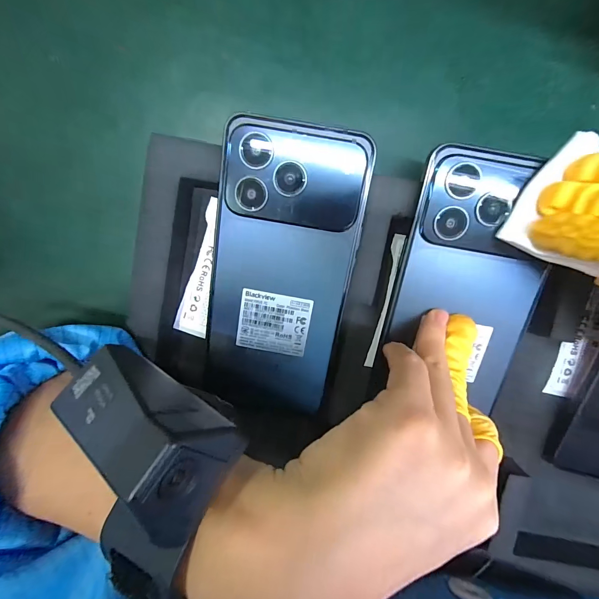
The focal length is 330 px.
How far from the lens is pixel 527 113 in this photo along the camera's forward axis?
19.7 cm

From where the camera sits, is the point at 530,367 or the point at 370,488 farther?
the point at 530,367

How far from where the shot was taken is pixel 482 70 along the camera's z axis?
7.62 inches

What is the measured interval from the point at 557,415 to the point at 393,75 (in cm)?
23.3

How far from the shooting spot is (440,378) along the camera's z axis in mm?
140

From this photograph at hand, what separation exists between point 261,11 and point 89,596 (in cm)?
30.6

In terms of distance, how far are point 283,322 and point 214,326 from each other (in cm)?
4.0

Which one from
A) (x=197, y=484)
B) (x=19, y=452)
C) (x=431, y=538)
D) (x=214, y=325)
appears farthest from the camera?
(x=214, y=325)

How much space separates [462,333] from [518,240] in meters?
0.052

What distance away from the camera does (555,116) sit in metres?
0.197

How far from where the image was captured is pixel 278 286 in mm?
181

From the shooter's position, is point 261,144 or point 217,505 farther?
point 261,144

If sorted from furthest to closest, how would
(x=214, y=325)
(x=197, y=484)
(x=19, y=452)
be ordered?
(x=214, y=325) > (x=19, y=452) > (x=197, y=484)

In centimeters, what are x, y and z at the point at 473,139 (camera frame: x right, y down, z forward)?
(10.5, -9.7, 19.8)

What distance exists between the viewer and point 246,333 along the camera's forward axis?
0.190 m

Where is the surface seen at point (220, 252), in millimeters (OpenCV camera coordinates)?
(-43, -25, 176)

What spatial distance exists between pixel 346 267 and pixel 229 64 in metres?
0.144

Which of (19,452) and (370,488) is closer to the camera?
(370,488)

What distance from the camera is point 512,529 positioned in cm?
19.8

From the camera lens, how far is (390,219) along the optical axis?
17.8 centimetres

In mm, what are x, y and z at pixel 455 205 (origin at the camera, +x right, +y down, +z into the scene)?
(77, -46, 162)

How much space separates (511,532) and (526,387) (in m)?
0.087

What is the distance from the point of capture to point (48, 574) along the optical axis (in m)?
0.130
